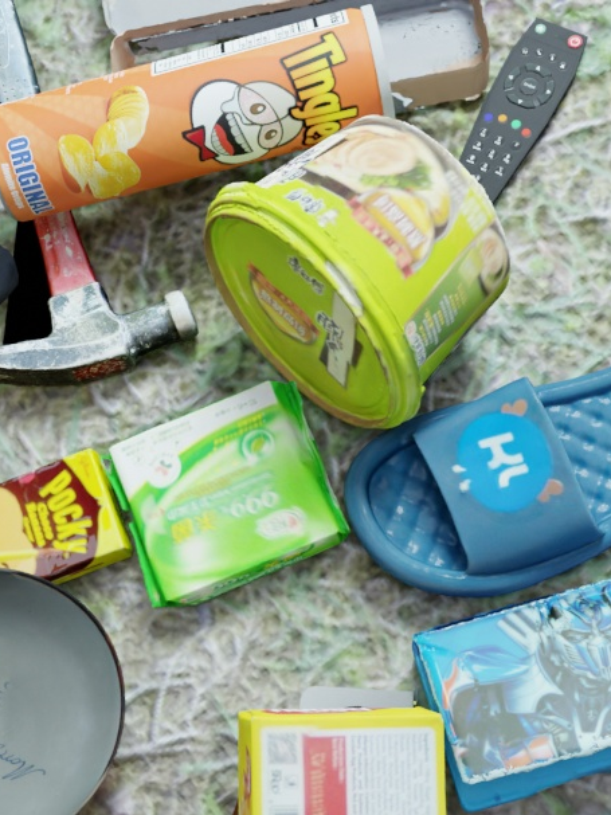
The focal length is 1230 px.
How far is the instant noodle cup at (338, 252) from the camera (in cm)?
62.2
